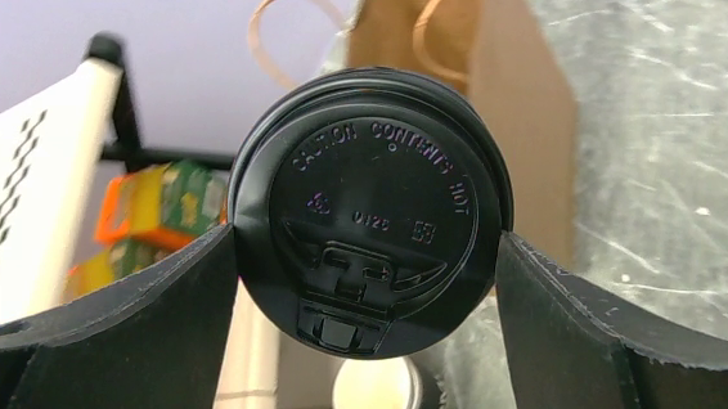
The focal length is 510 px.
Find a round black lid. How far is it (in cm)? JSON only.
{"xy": [371, 196], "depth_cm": 14.0}
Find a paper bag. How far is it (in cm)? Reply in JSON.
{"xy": [419, 17], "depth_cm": 48.7}
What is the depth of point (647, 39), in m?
0.64
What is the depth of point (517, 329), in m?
0.12
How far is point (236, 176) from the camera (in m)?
0.14
